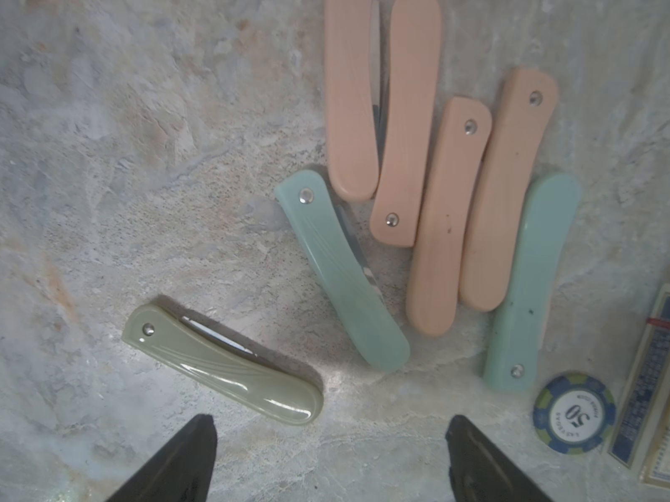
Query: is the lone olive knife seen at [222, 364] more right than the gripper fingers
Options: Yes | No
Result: No
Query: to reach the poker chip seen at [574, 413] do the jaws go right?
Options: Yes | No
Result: Yes
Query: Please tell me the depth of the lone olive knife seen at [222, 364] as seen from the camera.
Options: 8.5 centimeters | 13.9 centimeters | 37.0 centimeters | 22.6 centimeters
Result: 13.9 centimeters
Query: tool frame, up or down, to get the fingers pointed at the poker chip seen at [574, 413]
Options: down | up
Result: down
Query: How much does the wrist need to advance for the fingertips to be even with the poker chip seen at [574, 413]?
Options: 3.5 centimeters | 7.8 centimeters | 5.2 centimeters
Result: 3.5 centimeters
